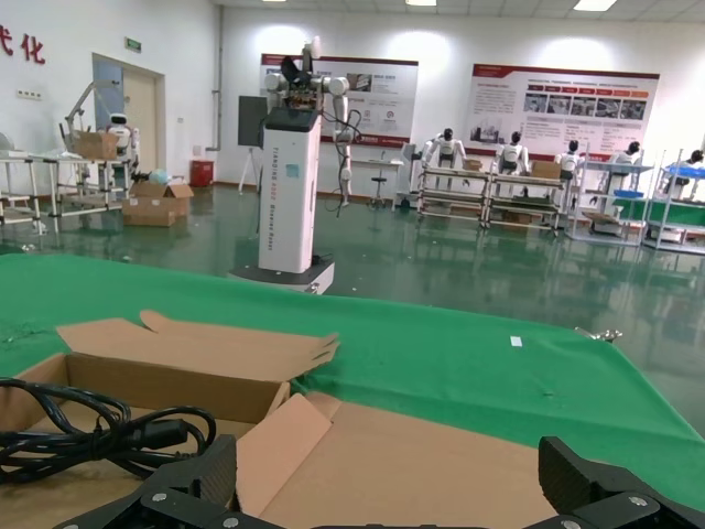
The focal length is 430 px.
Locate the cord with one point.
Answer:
(99, 435)

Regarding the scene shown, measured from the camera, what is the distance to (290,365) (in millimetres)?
519

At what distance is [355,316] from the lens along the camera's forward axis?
2.456ft

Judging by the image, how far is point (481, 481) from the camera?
15.03 inches

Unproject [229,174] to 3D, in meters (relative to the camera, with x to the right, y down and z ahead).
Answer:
(-2.078, -1.534, 7.157)

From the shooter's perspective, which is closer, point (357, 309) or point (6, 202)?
point (357, 309)

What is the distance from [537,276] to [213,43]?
235.72 inches

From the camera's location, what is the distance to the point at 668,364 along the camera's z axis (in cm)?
246.8

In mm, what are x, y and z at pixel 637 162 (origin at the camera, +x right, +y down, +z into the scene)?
(3696, -1368, 5590)

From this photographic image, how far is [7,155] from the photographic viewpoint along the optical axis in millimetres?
3872

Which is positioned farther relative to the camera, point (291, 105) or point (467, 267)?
point (467, 267)

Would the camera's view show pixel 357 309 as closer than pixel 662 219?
Yes

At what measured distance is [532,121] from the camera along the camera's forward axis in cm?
612.8

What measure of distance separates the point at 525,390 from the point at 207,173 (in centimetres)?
705.2

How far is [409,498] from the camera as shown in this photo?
352mm

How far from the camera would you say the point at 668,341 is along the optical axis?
276.9 centimetres

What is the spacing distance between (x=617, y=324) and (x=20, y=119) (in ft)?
19.385

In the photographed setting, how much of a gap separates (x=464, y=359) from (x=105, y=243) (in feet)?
13.517
